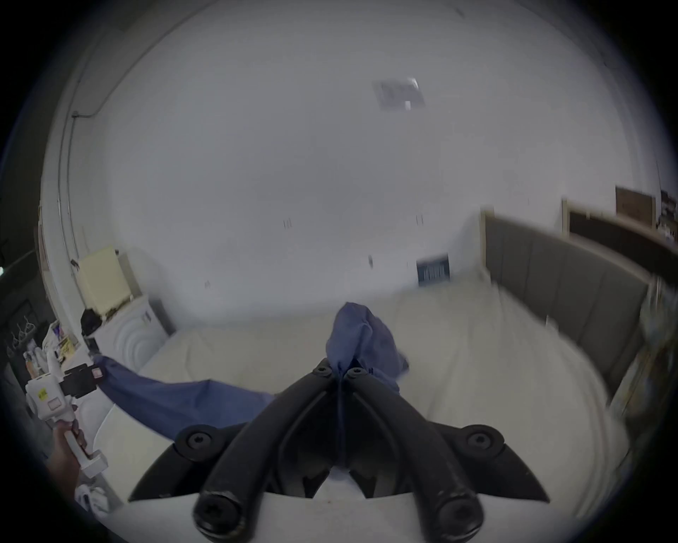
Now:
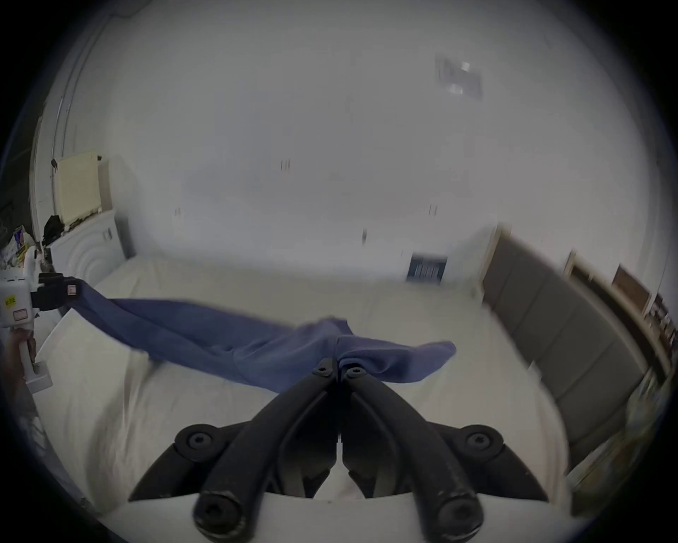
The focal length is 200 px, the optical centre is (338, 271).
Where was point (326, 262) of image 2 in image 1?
[346, 293]
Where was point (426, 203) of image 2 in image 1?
[412, 216]
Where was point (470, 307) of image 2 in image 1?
[479, 290]
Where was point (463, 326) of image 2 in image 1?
[475, 308]
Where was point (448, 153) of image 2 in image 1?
[414, 166]
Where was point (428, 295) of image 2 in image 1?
[440, 292]
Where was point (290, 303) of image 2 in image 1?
[324, 333]
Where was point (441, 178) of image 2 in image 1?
[416, 190]
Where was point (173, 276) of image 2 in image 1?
[219, 339]
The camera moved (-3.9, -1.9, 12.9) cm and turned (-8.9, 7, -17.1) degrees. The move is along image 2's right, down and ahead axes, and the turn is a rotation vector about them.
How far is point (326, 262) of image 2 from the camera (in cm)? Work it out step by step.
Same point in image 1: (346, 293)
Lens distortion: small
Corrected for the turn = (346, 293) rotated by (8.9, -7, 17.1) degrees = (320, 260)
Parallax in x = 320 - 326 = -6 px, too small to triangulate
Estimated depth ≈ 88.2 cm
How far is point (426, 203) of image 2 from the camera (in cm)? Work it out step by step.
Same point in image 1: (412, 216)
Lens distortion: too large to triangulate
Estimated depth ≈ 72.4 cm
